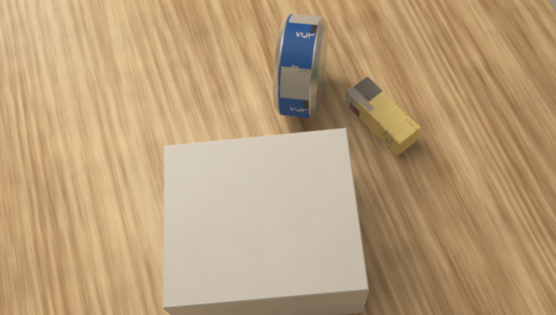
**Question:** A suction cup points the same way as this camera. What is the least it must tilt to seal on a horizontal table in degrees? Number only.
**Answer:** 25

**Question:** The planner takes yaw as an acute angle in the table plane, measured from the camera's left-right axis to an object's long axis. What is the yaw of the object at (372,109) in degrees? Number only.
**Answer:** 52

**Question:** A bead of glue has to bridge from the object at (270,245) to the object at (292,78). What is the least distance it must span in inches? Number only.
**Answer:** 1.4

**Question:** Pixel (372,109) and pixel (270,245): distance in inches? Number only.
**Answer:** 6.5

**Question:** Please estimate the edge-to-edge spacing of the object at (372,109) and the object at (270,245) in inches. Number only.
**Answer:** 1.7

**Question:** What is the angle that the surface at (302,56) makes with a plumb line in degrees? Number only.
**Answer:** 69

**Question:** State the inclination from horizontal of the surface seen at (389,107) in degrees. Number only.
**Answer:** 0

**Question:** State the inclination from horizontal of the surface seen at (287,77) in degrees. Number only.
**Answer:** 46

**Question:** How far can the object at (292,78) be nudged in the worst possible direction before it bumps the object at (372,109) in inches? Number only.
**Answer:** 0.9

